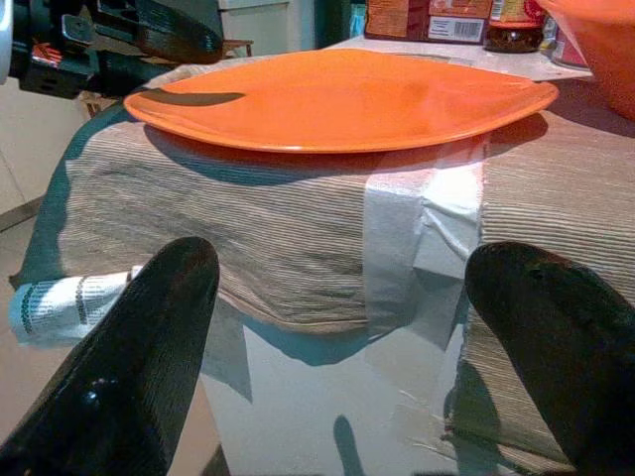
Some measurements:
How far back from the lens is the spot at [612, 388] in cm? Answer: 6.0
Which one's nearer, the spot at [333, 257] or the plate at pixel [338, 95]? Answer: spot at [333, 257]
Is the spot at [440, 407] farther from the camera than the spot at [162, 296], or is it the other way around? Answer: spot at [440, 407]
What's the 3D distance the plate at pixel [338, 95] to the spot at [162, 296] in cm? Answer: 23.4
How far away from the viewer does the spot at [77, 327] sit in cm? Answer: 26.3
